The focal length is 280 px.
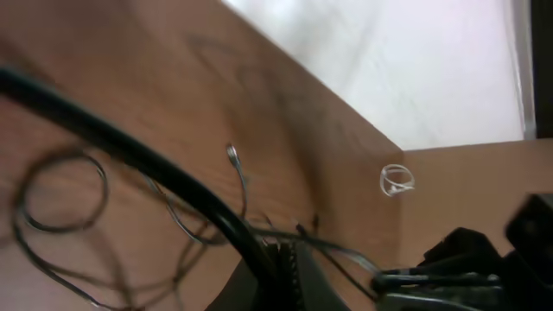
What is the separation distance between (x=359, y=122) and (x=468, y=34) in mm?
370

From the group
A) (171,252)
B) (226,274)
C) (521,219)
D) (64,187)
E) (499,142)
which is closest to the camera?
(521,219)

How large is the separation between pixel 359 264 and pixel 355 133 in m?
0.358

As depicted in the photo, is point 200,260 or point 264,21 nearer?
point 200,260

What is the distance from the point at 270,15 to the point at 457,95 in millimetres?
476

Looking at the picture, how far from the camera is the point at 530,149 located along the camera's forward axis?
0.819 m

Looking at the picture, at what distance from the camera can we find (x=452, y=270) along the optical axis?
174 millimetres

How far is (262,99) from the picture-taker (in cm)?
52.2

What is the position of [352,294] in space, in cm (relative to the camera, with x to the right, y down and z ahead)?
(18.8, 35.3, 71.4)

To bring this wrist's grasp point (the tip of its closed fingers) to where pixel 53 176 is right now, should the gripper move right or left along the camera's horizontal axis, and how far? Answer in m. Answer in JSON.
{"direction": "left", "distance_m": 0.231}

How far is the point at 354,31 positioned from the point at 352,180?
1.294ft

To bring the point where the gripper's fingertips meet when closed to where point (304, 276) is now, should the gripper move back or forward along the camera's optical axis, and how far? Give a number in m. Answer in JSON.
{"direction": "back", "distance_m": 0.029}

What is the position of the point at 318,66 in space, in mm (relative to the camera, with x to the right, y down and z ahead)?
(88, -197, 620)

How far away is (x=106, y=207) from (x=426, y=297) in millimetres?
326

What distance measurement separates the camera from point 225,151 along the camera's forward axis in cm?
45.2

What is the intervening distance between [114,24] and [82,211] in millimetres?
224

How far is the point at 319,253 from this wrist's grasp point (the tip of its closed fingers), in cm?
56.4

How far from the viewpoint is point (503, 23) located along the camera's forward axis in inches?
17.56

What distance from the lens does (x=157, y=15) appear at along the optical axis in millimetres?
382

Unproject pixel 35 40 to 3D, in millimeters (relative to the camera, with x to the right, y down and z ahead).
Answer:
(-248, -118, 284)

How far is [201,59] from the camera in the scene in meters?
0.431

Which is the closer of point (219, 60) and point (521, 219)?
point (521, 219)

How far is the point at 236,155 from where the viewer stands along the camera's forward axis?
467 millimetres

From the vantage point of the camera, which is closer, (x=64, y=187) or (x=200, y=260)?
(x=64, y=187)

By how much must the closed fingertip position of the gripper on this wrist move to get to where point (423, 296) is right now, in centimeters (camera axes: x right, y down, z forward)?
(9.0, 5.2, 7.5)

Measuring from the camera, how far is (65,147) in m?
0.295

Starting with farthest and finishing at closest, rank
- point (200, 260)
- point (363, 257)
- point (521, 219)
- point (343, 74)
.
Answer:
point (363, 257) → point (343, 74) → point (200, 260) → point (521, 219)
